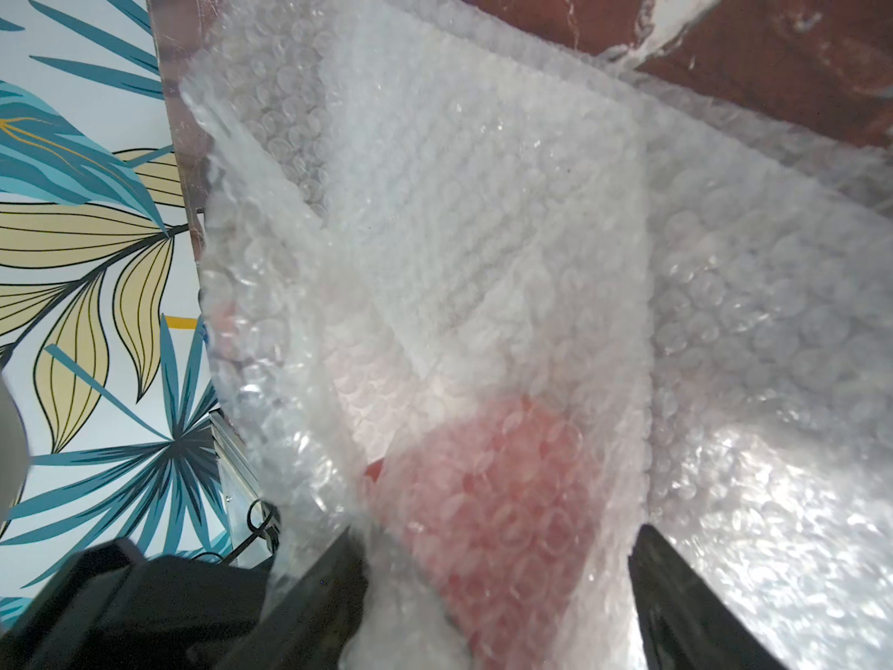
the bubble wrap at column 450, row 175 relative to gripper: Left 2.0 cm, up 7.2 cm and forward 9.6 cm.
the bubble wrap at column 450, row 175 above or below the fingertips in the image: Above.
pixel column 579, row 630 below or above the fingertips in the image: Below.
